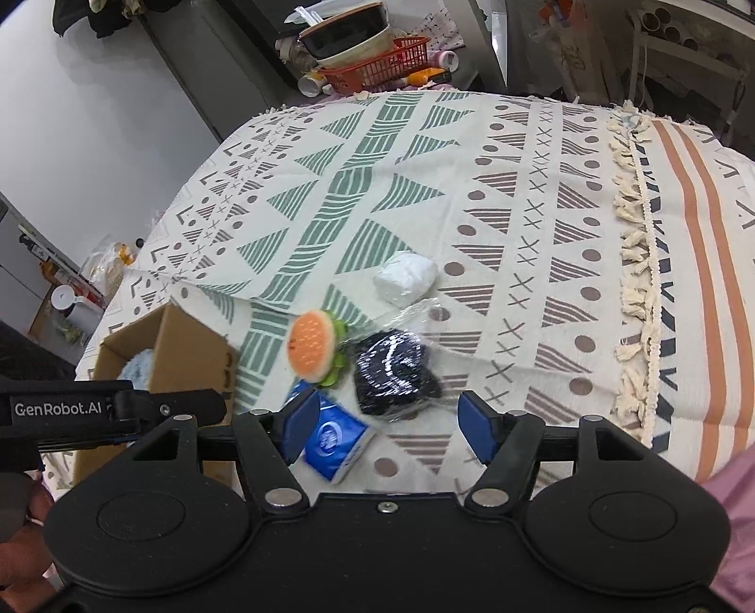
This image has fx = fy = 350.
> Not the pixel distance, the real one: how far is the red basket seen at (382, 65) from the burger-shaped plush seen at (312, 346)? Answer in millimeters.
539 mm
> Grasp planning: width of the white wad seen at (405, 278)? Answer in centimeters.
5.4 cm
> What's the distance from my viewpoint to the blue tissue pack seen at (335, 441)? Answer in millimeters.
244 mm
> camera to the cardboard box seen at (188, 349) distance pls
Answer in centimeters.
27.3 cm
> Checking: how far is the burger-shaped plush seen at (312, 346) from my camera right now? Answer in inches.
10.9 in
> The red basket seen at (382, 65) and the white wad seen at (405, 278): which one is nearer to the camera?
the white wad
